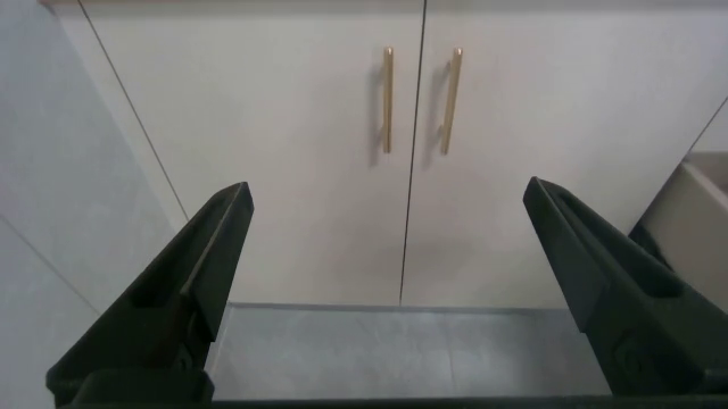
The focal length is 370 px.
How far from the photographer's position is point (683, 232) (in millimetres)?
575

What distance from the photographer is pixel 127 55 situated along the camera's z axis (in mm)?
412

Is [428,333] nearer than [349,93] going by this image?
No

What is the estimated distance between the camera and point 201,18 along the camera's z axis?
1.262ft

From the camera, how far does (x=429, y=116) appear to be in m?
0.457

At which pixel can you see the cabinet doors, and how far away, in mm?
(421, 170), 517 mm

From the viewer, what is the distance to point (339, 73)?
421mm

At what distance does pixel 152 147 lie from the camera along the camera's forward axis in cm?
49.9

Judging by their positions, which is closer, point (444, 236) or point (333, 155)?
point (333, 155)

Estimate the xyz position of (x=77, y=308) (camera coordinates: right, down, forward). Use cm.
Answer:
(-35.2, 12.6, 45.3)

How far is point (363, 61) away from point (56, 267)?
41.8 cm

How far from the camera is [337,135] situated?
0.479m

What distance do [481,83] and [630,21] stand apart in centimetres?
15.5

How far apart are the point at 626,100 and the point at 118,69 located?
59.9 cm

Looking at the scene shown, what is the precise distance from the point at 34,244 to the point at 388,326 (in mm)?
654

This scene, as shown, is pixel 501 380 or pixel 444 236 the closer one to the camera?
pixel 444 236

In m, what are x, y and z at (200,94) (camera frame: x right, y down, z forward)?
(-0.195, -0.135, 0.444)

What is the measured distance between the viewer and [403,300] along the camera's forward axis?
748 mm
